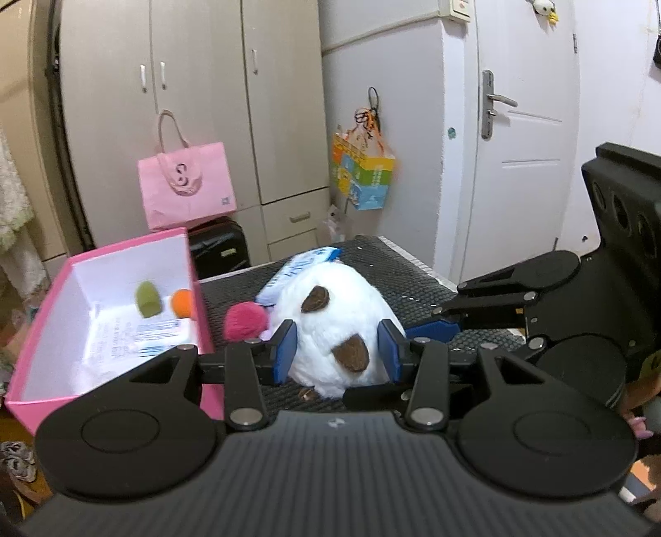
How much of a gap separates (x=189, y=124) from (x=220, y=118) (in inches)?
4.81

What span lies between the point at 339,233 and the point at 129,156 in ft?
3.074

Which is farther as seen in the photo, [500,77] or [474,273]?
[474,273]

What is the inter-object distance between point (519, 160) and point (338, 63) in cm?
81.8

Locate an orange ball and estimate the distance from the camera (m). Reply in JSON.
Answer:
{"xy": [182, 302], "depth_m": 0.378}

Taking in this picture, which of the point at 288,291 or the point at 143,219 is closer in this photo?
the point at 288,291

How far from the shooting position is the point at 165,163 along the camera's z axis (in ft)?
2.947

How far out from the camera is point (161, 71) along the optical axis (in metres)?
0.808

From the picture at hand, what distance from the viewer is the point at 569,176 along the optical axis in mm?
1178

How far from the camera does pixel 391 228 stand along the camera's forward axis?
1123 mm

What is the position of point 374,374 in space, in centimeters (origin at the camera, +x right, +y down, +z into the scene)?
(2.0, 6.0, 14.6)

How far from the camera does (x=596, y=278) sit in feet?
0.394

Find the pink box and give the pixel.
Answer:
(54,326)

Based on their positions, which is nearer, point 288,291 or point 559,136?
point 288,291

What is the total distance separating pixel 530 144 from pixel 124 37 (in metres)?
1.528

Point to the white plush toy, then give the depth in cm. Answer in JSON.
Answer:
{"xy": [335, 326], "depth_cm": 15.0}

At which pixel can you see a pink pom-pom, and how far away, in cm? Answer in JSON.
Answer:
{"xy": [245, 320], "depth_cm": 34.8}

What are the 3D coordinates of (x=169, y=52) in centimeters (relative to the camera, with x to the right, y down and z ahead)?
(-57.7, -71.1, 79.0)

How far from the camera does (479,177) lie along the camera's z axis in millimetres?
896

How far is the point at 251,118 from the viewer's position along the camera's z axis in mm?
1080

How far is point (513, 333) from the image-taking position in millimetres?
343
